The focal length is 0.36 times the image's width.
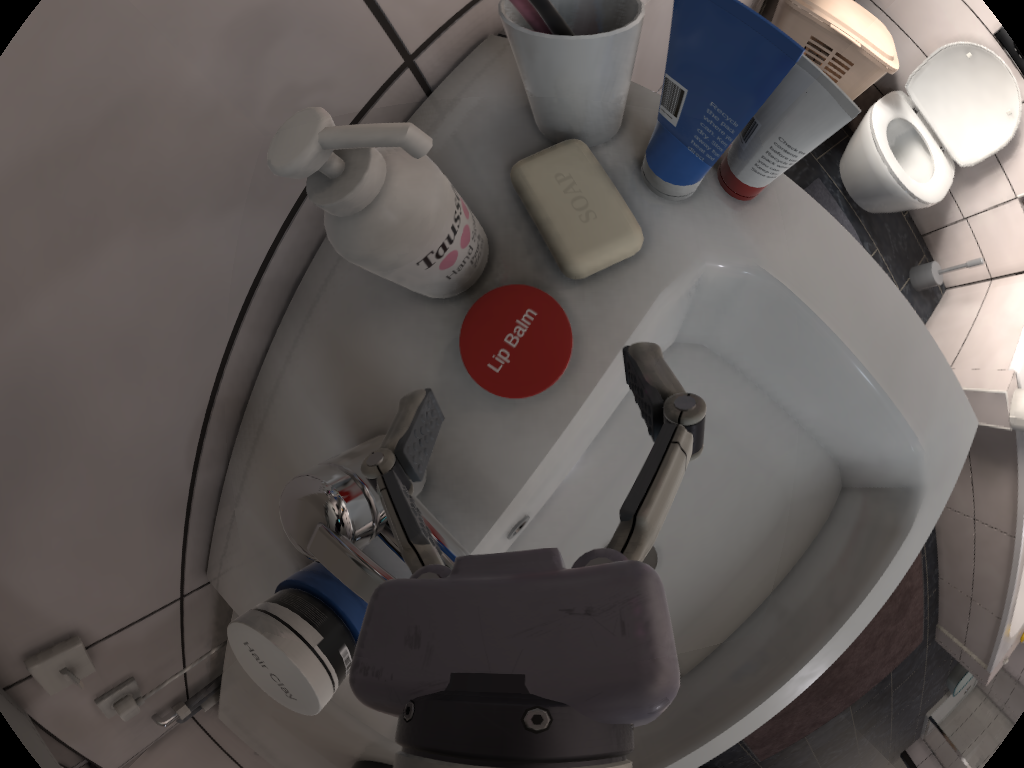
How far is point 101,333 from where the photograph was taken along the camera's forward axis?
0.352 feet

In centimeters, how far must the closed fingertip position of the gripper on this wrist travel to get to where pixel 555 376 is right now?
4.6

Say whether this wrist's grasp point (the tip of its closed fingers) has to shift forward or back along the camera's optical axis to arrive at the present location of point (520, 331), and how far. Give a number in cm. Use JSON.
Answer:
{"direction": "forward", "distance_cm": 4.5}

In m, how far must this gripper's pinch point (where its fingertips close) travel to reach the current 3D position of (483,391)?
0.093

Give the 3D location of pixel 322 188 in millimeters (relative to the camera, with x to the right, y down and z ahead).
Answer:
(-68, -70, 106)

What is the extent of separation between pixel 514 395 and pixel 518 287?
52mm

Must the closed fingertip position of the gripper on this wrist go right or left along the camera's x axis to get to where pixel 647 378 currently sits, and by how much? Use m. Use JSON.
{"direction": "right", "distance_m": 0.035}

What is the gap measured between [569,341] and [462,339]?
52mm

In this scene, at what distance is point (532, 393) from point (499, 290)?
5.3cm

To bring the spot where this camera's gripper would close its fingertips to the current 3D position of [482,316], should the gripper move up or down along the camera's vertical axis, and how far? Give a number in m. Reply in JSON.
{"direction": "up", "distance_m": 0.037}

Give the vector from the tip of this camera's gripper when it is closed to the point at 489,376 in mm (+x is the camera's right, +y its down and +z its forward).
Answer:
(-17, -8, 48)

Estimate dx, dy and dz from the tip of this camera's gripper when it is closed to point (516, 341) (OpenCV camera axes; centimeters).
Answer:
(-0.3, -2.5, 4.5)

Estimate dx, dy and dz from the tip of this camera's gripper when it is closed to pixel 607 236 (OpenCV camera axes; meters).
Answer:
(0.045, -0.082, 0.049)

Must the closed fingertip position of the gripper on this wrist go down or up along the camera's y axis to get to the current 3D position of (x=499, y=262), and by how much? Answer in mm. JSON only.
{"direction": "up", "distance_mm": 78}

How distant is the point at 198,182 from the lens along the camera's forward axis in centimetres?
12.3

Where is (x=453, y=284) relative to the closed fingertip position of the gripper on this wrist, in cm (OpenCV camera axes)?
(-3.8, -5.9, 6.6)

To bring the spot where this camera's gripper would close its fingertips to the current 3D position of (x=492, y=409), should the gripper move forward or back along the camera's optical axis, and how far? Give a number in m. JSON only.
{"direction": "forward", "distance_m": 0.090}

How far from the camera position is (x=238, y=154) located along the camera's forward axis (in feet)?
0.441

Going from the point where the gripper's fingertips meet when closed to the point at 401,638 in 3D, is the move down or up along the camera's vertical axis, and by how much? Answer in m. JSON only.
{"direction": "down", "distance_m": 0.038}

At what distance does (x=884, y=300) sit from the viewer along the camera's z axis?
0.165m
